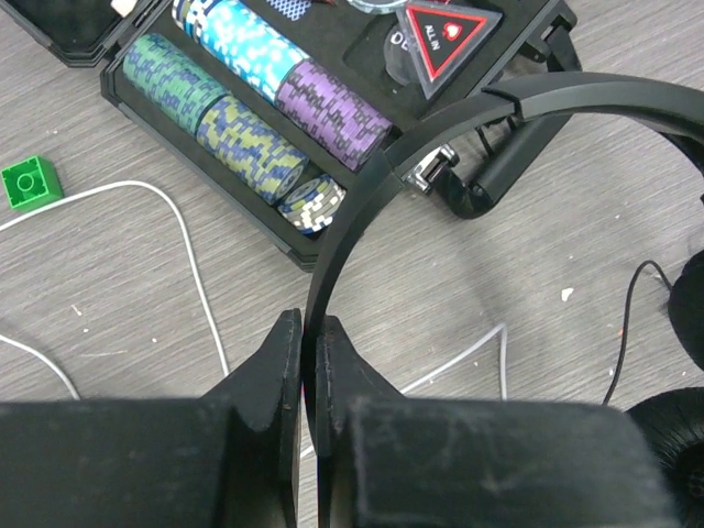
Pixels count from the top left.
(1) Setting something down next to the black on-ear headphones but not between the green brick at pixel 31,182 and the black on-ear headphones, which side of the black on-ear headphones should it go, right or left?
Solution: right
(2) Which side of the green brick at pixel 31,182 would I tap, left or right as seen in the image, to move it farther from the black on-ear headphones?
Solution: right
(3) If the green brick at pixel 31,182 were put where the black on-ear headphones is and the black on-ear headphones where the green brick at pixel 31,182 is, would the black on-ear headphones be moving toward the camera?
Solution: no
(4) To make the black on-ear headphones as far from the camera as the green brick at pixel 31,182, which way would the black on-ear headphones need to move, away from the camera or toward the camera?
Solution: away from the camera
